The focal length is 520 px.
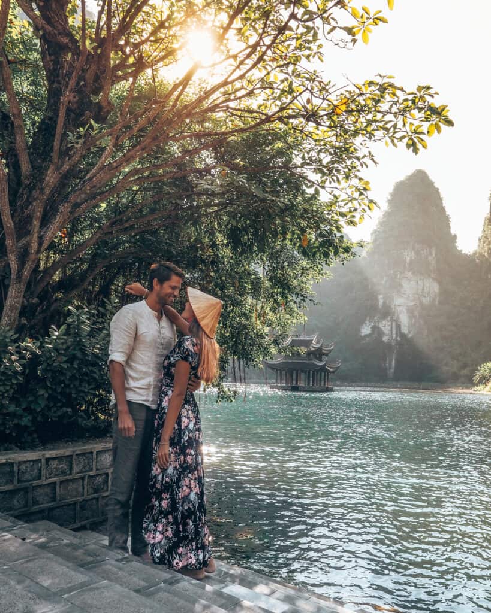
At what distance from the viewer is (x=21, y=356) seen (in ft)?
14.5

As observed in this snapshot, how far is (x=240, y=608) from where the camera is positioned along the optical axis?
2.18 meters

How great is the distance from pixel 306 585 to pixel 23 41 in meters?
8.10

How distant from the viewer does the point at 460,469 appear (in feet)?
32.9

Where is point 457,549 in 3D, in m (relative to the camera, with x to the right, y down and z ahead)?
(2.14, 2.47, 5.31)

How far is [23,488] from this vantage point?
3775 millimetres

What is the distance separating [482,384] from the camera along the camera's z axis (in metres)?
45.0

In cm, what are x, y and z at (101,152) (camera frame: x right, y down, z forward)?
(-202, -215, 733)

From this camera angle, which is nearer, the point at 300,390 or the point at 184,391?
the point at 184,391

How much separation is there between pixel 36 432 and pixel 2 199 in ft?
7.34

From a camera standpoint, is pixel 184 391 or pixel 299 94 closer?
pixel 184 391

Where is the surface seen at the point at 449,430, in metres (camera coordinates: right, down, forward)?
(6.39, 3.89, 16.39)

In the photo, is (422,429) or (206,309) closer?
(206,309)

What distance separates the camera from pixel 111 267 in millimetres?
7543

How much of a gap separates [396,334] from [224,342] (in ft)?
204

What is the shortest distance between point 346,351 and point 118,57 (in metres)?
63.7

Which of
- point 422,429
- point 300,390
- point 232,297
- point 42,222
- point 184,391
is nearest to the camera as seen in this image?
point 184,391

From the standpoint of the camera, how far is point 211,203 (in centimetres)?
716

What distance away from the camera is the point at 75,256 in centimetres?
625

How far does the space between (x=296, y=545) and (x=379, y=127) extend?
454cm

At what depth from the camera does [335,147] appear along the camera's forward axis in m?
6.60

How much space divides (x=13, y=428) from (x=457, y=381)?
188 feet

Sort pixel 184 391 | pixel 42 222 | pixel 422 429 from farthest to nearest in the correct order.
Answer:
pixel 422 429 > pixel 42 222 > pixel 184 391
